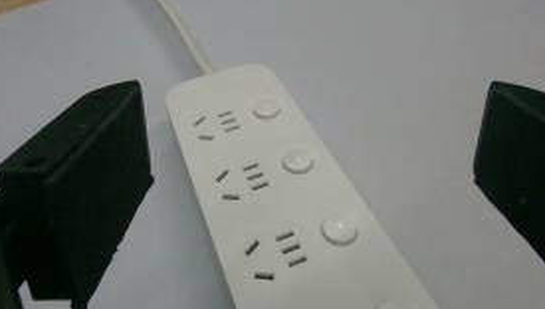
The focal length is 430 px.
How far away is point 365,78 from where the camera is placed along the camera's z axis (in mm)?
300

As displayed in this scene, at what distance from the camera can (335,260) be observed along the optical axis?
0.568ft

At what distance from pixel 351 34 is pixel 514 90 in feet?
0.860

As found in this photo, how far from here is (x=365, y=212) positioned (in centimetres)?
18.7

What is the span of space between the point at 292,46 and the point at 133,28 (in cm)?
14.3

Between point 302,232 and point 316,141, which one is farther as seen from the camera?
point 316,141

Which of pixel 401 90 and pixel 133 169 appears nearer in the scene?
pixel 133 169

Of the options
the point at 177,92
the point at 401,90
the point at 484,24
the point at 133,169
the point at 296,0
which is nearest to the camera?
the point at 133,169

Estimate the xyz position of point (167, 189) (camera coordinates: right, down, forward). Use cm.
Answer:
(-5.8, 1.9, 24.4)

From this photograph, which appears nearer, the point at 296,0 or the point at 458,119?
the point at 458,119

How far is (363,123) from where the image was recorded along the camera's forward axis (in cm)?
26.8

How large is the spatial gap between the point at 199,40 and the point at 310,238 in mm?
226

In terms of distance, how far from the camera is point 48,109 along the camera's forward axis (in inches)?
11.83

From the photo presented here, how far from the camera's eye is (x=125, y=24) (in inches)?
14.72

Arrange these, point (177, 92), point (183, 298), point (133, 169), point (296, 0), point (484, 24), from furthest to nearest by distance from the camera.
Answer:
point (296, 0), point (484, 24), point (177, 92), point (183, 298), point (133, 169)

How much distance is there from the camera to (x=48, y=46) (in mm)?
358

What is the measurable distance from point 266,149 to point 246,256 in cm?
6.0

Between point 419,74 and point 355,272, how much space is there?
7.07 inches

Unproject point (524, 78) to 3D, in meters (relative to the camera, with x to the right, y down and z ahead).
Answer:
(0.174, -0.053, 0.288)

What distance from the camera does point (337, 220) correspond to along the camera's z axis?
184mm

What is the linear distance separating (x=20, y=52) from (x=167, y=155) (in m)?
0.192

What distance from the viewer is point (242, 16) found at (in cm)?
37.0

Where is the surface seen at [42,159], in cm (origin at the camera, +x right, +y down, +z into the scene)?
(-3.8, 0.1, 7.2)
